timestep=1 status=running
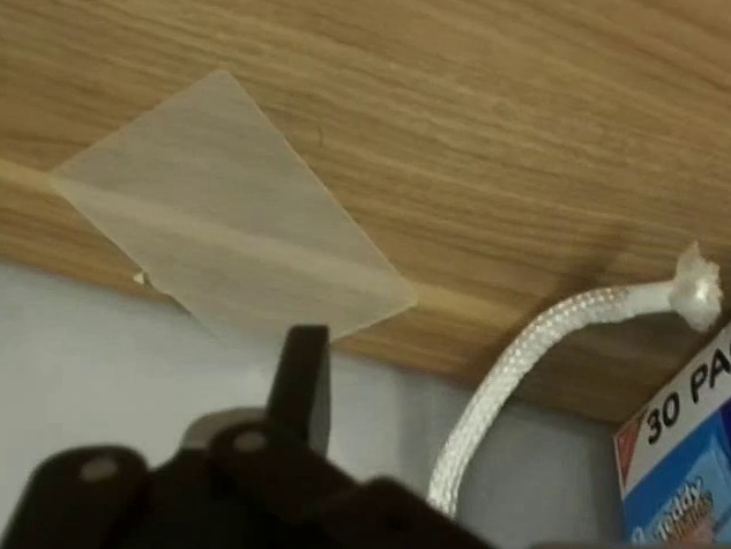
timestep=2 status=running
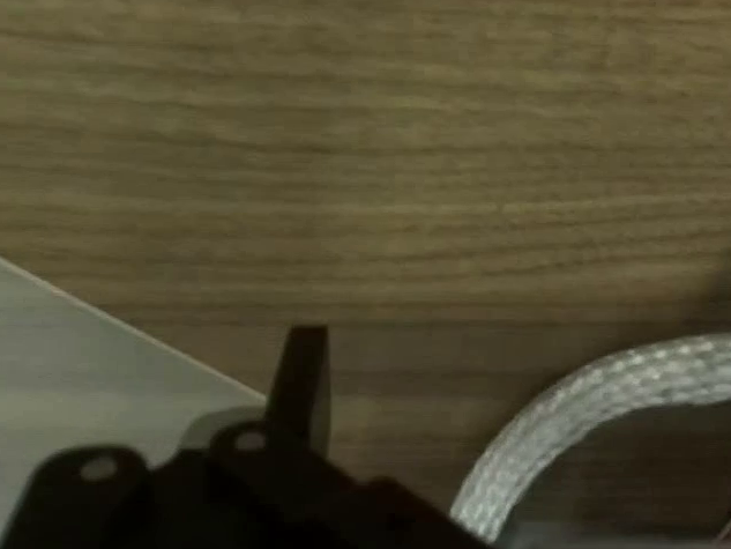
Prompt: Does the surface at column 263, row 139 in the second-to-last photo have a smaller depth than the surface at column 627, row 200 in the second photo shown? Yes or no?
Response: no

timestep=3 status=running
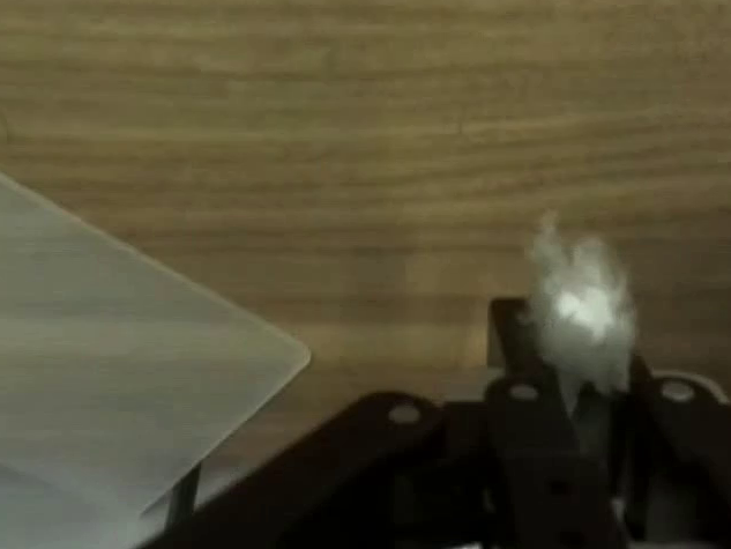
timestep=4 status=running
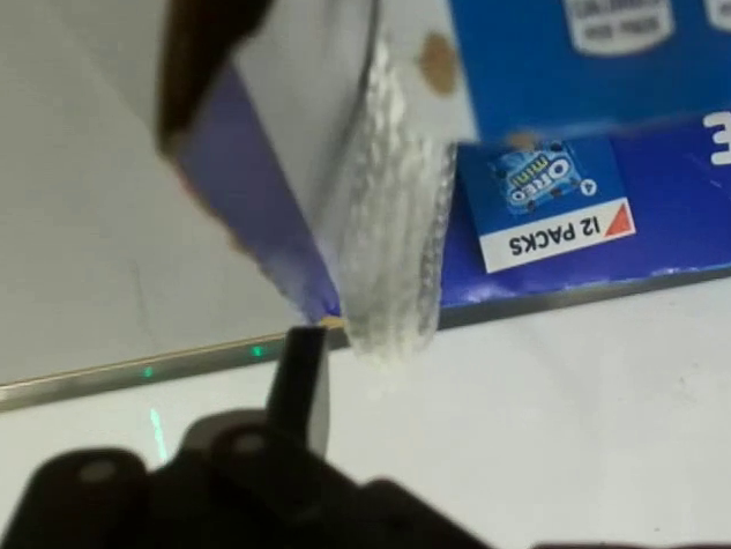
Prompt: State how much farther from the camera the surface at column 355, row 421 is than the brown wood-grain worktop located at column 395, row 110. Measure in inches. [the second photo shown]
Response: 2.3in

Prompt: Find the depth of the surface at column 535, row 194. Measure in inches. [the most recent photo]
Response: 9.8in

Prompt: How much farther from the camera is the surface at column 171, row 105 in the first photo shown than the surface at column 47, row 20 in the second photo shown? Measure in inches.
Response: 6.9in

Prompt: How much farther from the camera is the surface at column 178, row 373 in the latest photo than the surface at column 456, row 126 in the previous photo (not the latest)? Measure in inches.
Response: 3.3in

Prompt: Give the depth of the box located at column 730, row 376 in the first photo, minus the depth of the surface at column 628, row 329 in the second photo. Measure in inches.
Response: 6.2in

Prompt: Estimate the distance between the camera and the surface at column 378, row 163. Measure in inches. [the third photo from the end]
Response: 6.1in

